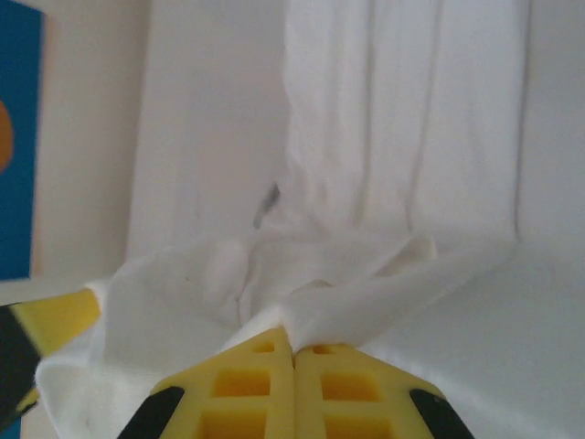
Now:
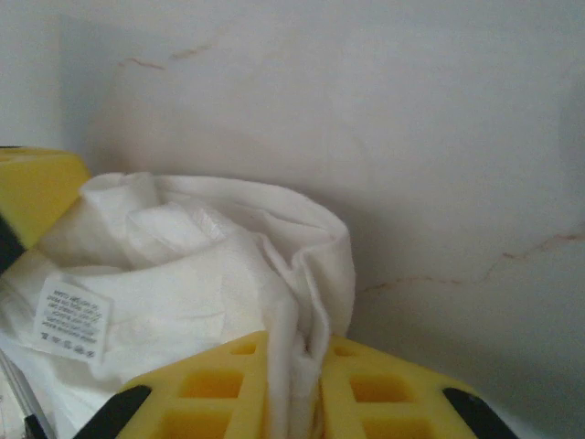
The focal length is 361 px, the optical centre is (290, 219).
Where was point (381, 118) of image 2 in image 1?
out of view
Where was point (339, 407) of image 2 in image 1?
on the gripper
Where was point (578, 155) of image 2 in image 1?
out of view
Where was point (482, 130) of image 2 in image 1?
out of view
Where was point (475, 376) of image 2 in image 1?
out of view
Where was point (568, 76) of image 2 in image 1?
out of view
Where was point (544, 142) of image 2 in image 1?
out of view
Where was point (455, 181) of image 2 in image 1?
out of view
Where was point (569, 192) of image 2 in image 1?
out of view
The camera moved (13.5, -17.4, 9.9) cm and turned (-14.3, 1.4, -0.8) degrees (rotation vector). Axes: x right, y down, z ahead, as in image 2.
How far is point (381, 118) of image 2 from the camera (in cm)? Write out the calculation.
Same point in image 1: out of view, so can't triangulate
Estimated depth ~ 8.9 cm
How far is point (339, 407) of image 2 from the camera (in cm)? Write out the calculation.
Same point in image 1: it moves with the camera, so can't triangulate
Estimated depth ~ 5.9 cm
